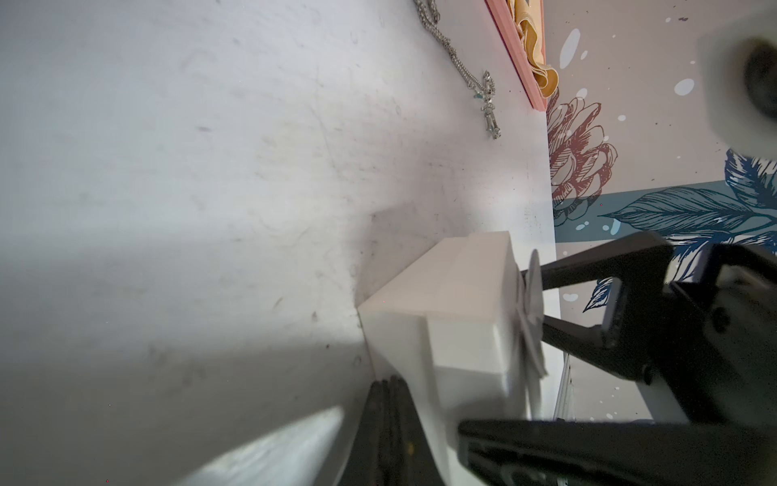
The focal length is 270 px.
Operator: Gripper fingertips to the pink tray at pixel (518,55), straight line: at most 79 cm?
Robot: Yes
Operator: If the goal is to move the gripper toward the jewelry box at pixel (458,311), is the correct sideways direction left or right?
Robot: Right
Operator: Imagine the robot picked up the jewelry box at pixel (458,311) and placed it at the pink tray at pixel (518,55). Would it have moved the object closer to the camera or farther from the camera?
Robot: Farther
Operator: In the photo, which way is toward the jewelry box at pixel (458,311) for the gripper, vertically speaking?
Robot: Up
